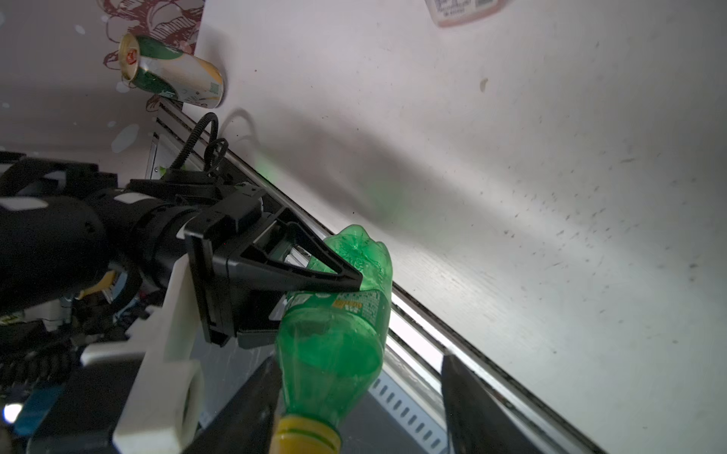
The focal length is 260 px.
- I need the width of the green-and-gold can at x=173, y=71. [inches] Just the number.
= 2.5
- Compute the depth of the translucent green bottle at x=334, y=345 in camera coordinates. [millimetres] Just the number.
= 132
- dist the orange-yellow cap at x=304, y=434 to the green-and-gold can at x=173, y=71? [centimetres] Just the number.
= 43.1
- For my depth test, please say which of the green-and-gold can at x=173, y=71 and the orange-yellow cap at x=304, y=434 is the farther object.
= green-and-gold can
